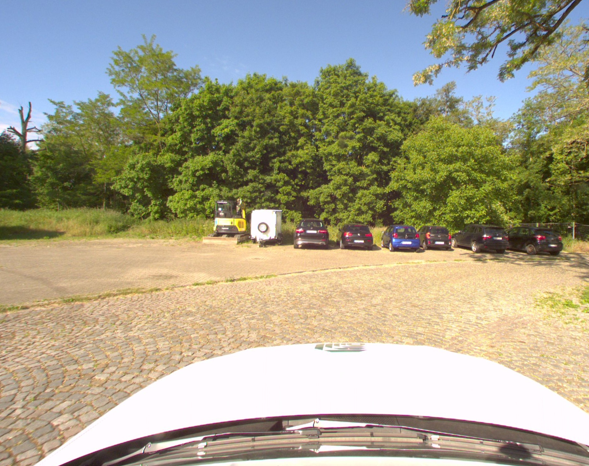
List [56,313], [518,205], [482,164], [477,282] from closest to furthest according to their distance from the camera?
[56,313] → [477,282] → [482,164] → [518,205]

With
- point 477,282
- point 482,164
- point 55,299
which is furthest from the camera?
point 482,164

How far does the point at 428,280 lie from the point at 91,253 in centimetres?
1266

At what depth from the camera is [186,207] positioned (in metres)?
27.3

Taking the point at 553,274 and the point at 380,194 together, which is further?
the point at 380,194

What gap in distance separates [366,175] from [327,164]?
4.15 metres

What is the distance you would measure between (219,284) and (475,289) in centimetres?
623

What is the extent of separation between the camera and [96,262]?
35.9ft

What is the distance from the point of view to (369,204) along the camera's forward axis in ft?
92.9

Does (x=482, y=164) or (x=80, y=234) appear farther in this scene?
(x=482, y=164)

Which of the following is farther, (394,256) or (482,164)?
(482,164)

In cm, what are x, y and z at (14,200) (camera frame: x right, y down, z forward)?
(-2354, -278, 2980)

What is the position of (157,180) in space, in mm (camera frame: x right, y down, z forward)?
(-12197, -4757, 29991)

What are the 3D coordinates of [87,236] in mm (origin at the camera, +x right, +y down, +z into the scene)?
(-12306, 142, 20542)

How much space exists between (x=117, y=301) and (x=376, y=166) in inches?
1024

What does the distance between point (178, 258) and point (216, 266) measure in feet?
8.90

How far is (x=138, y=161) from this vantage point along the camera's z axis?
2915cm

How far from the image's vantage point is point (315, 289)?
683 centimetres

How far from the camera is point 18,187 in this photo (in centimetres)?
3171

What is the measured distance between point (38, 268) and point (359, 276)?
8976mm

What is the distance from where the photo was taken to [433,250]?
16.7 m

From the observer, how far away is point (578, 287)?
7522 millimetres

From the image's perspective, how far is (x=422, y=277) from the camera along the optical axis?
28.0 ft
